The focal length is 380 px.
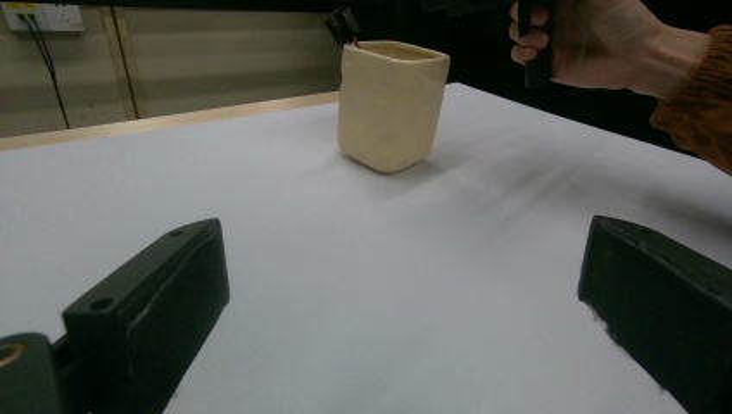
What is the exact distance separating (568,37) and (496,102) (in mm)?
311

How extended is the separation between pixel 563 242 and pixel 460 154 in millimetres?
168

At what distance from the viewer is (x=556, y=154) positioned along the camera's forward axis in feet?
1.544

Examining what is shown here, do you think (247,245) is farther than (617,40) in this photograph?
No

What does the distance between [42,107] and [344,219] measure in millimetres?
1345

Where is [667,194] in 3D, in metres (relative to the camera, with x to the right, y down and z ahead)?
(0.329, -0.015, 0.407)

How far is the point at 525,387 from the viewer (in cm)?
19.1

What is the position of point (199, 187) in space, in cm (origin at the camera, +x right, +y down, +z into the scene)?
(-14.3, -1.7, 31.8)

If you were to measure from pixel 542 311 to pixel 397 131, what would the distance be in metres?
0.191

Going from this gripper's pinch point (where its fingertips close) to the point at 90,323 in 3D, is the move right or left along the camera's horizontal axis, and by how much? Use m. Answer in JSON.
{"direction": "left", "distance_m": 0.049}

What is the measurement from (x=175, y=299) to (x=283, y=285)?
0.559 ft

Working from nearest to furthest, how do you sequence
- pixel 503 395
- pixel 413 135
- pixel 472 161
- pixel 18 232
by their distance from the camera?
pixel 503 395 < pixel 18 232 < pixel 413 135 < pixel 472 161

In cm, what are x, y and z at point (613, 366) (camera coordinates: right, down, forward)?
(13.8, 8.9, 20.7)

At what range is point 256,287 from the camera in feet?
0.754

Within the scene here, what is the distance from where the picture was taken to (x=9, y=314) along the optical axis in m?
0.195

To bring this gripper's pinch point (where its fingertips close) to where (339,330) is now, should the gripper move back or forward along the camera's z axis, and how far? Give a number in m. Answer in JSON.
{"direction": "forward", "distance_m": 0.095}

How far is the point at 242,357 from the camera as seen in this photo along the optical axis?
188 millimetres

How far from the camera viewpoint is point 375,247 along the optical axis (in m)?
0.275

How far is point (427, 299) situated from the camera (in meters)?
0.237

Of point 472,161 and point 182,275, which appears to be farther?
point 472,161

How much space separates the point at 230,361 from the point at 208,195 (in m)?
0.164

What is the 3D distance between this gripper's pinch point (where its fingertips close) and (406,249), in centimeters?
16.7

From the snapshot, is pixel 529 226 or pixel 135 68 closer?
pixel 529 226

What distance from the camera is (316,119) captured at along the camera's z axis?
0.481m

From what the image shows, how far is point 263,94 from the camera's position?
171.7 centimetres

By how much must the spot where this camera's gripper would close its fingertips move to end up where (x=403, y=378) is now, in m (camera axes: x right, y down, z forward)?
(0.009, 0.079, 0.075)

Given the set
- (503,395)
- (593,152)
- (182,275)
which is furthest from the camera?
(593,152)
